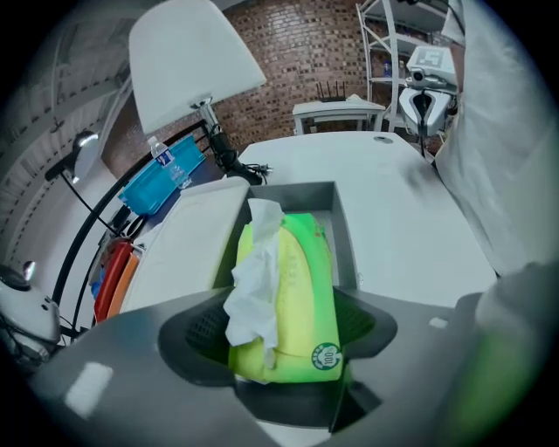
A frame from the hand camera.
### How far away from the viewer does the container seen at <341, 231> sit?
Looks like 13.3 centimetres.

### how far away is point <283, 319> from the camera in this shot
It's 8.2 centimetres away.

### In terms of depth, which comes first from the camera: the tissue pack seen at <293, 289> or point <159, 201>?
The tissue pack seen at <293, 289> is closest.

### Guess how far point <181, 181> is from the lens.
About 43.3 centimetres from the camera.

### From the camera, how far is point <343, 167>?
It's about 27.4 centimetres away.

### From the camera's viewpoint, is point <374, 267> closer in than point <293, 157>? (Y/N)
Y

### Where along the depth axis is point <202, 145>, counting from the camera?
Its depth is about 186.2 centimetres.

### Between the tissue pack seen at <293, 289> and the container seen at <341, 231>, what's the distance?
I'd say 8.0 centimetres.

